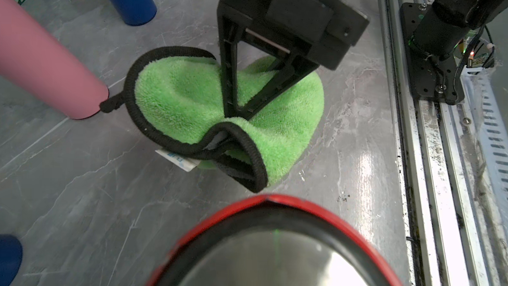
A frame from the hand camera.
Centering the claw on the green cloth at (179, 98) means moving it 67 millimeters to the left and 37 millimeters up.
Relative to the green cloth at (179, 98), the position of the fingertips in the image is lower.
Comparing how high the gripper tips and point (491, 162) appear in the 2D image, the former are lower.
